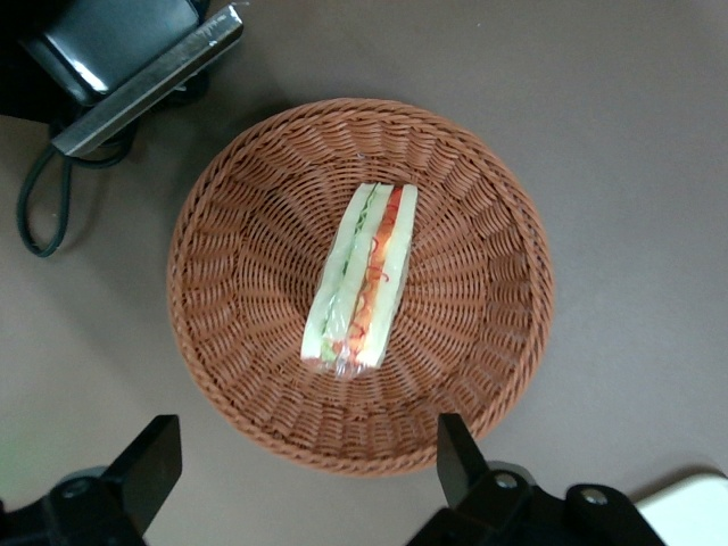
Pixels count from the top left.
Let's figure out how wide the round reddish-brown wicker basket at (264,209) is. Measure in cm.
29.1 cm

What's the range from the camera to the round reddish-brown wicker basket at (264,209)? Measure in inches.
14.5 in

